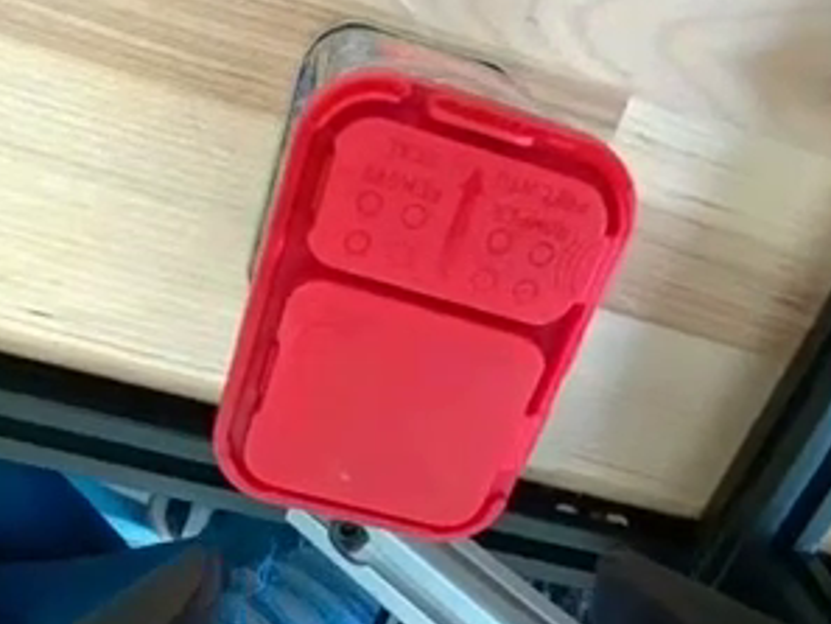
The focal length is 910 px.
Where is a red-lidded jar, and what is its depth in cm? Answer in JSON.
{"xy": [418, 314], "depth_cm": 12.8}
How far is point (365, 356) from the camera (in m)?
0.131
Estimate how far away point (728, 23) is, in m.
0.184
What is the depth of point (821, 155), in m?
0.198
